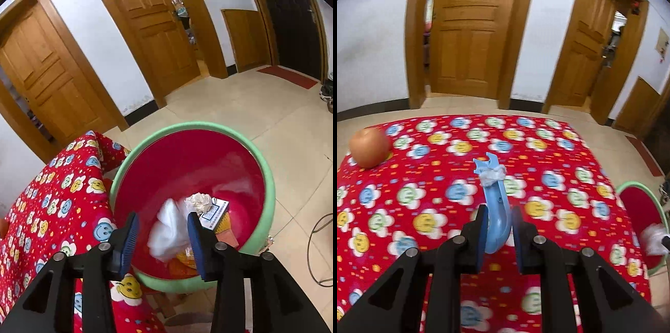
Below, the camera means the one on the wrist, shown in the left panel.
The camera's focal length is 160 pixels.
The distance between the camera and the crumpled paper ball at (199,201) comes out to 36.7 centimeters.
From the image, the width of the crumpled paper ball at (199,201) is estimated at 5.6 centimeters.
